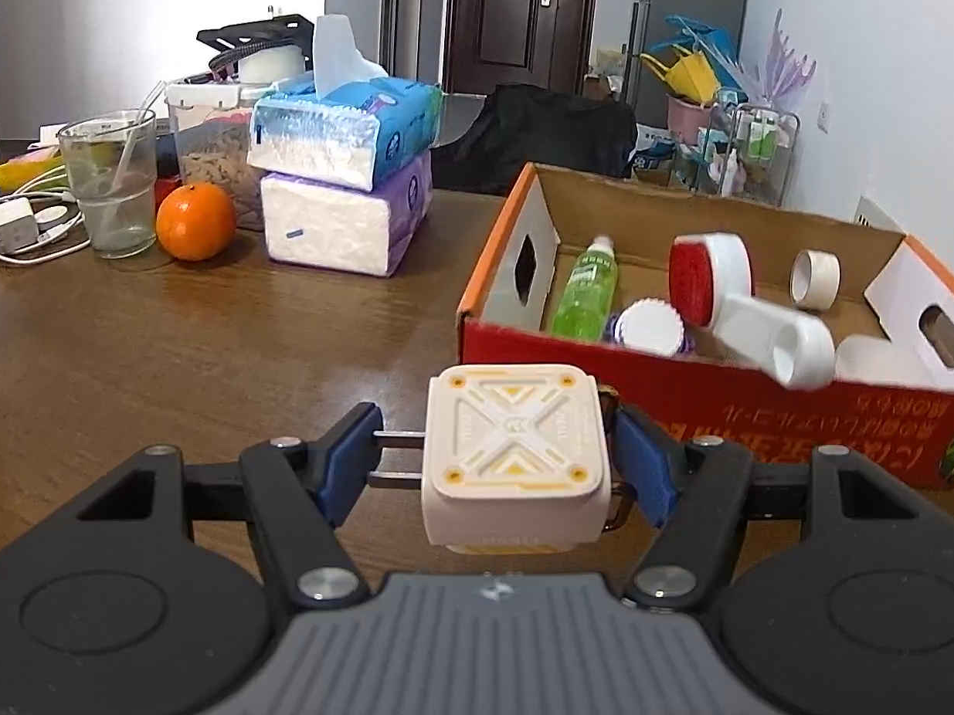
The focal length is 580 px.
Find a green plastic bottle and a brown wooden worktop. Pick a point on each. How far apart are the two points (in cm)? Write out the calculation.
Green plastic bottle: at (585, 288), depth: about 35.5 cm
Brown wooden worktop: at (154, 361), depth: about 29.9 cm
Offset across the image: about 26.3 cm
Depth offset = 35.5 - 29.9 = 5.6 cm
Total distance = sqrt(offset across the image^2 + depth offset^2) = sqrt(26.3^2 + 5.6^2) = 26.9 cm
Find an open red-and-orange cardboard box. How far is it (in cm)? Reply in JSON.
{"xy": [726, 388], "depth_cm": 23.1}
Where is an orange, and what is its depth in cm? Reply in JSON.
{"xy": [195, 222], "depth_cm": 38.7}
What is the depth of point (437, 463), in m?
0.119
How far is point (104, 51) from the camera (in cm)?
260.5
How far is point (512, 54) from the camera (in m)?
4.532
